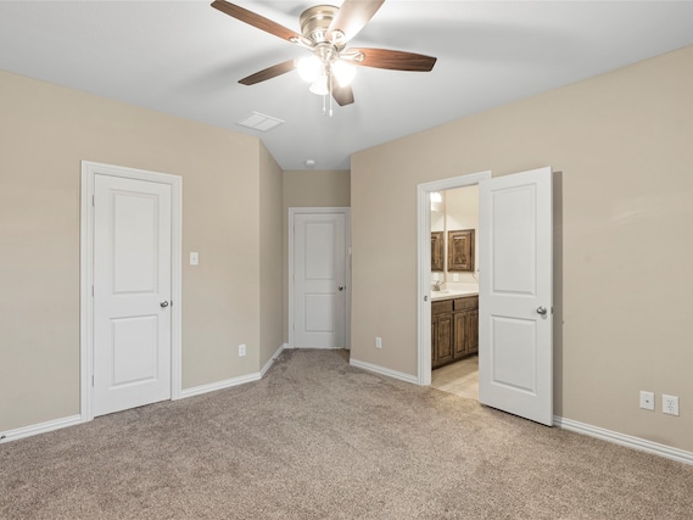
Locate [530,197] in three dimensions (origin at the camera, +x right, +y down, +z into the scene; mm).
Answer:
(1431, -485, 2950)

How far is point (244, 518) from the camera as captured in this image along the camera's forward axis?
181cm

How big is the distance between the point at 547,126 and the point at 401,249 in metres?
1.71

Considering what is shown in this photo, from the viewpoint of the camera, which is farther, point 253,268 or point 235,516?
point 253,268

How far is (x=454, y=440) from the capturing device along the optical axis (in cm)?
263

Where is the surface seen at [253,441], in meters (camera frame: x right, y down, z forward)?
(-0.65, 1.27, 2.58)

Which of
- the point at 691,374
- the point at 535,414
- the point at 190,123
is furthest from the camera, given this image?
the point at 190,123

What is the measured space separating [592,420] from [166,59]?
3877 mm

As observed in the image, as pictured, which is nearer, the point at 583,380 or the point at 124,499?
the point at 124,499

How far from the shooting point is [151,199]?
3.24 m

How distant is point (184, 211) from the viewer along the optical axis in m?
3.43

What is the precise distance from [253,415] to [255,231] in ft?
6.03

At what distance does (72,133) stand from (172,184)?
812 millimetres

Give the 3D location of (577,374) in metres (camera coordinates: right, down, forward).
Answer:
(1.72, 0.85, 2.82)

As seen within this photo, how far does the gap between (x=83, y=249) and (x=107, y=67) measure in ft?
4.42

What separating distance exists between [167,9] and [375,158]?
266cm

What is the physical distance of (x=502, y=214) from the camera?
314cm

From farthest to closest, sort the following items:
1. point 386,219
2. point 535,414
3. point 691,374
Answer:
point 386,219
point 535,414
point 691,374

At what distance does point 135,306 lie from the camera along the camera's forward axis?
315cm

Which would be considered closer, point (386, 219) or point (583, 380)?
point (583, 380)

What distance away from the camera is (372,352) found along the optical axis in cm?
428

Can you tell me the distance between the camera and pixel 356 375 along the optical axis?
13.4 ft

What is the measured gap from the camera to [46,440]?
8.35 feet
